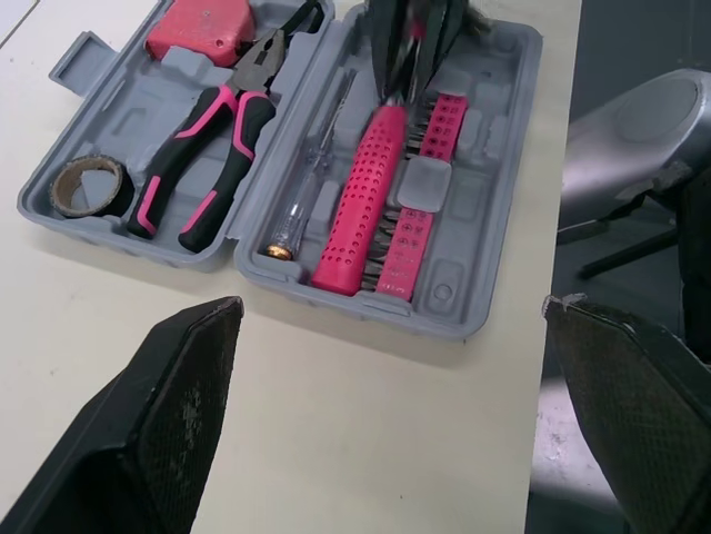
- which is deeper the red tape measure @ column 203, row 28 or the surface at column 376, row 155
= red tape measure @ column 203, row 28
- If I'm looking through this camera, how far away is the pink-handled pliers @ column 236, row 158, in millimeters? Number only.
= 231
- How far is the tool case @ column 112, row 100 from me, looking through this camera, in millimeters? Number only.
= 259
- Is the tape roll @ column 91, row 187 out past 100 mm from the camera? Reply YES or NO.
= YES
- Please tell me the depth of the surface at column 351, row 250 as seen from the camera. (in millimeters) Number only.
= 205
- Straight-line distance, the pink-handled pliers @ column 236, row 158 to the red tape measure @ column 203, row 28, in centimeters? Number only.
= 10.5
